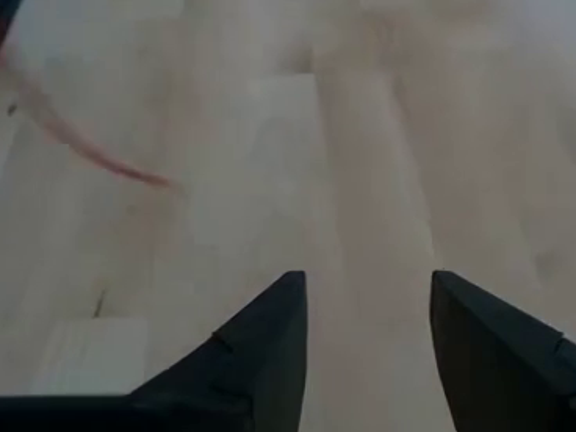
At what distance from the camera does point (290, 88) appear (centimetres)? 30.6
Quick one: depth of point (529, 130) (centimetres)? 27.5
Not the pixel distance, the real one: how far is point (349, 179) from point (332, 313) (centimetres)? 7.6
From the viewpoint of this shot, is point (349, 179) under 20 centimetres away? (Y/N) N
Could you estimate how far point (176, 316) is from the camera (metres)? 0.221
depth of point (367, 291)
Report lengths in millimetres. 222
